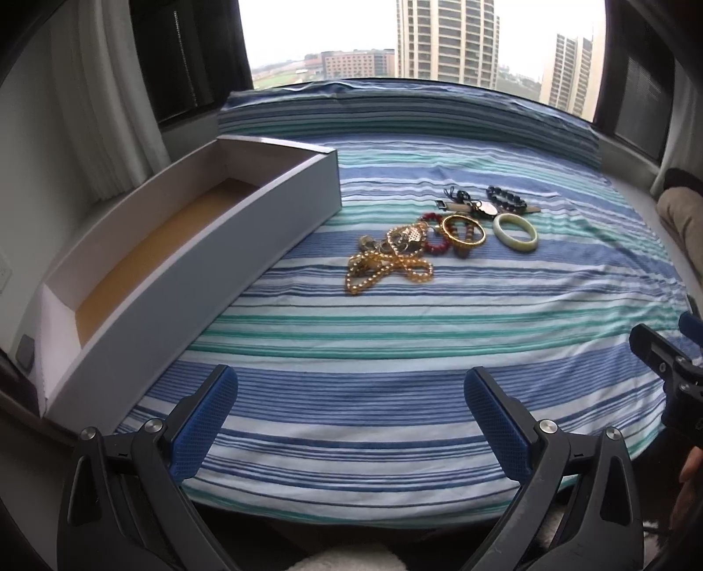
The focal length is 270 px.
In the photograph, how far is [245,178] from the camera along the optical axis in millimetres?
477

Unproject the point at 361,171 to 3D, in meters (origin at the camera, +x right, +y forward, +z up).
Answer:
(0.025, 0.477, 0.225)

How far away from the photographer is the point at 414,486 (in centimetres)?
17.5

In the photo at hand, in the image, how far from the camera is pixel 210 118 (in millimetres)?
595

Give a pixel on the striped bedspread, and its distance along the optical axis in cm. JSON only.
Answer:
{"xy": [396, 351], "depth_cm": 25.6}

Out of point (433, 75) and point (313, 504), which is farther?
point (433, 75)

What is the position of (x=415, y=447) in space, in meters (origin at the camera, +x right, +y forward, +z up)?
(0.056, 0.196, -0.132)

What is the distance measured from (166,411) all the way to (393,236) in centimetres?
34.6

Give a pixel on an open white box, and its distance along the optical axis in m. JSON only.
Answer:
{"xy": [184, 246], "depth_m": 0.226}

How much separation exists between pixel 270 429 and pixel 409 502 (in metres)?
0.14

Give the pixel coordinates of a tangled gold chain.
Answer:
(386, 267)

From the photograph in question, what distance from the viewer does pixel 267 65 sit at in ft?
1.97

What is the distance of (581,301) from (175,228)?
663mm

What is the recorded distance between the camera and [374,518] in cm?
15.9

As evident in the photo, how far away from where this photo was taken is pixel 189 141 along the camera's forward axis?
25.08 inches

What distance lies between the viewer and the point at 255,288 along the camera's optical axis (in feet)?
1.04

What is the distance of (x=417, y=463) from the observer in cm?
18.8

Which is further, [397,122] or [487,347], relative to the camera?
[397,122]

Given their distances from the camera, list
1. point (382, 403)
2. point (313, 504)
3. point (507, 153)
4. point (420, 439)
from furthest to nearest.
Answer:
point (507, 153)
point (382, 403)
point (420, 439)
point (313, 504)

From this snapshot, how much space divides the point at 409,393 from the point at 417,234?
0.20m
